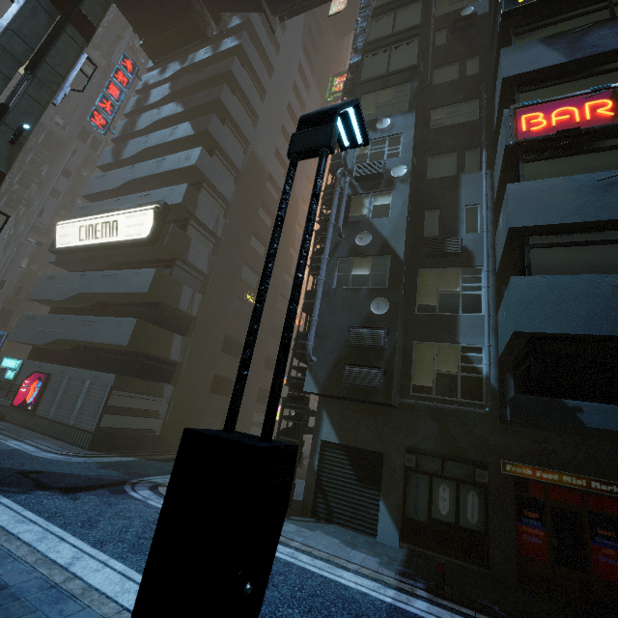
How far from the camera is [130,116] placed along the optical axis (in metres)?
27.7

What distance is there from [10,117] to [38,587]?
16.0m

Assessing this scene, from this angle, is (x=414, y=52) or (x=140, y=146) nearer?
(x=414, y=52)

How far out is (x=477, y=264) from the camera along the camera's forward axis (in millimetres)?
11477

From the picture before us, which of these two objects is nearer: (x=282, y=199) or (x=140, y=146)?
(x=282, y=199)

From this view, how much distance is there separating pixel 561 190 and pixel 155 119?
2766 cm

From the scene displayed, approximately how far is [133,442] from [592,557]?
726 inches

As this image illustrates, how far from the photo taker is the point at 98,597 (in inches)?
193

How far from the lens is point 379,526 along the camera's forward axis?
9664mm

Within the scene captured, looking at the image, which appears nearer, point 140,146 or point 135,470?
point 135,470

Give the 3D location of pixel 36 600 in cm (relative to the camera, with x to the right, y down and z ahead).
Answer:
(-408, 435, 462)

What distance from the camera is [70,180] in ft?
124

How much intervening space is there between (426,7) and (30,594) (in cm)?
2624

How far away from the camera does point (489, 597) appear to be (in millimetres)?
7238

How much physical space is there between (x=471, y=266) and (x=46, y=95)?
19.1 m

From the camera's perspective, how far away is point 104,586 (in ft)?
17.2

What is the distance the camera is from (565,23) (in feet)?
35.2

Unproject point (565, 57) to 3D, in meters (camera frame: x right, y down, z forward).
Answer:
(8.14, -7.99, 9.81)

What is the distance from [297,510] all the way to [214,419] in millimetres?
13344

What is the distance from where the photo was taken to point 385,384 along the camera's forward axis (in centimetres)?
971

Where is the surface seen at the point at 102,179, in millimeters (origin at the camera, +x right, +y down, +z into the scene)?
(-16211, -10212, 24297)

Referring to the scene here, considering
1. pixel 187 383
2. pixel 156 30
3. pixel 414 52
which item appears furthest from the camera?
pixel 156 30

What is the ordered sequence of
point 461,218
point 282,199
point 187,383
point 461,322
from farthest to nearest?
point 187,383 → point 461,218 → point 461,322 → point 282,199
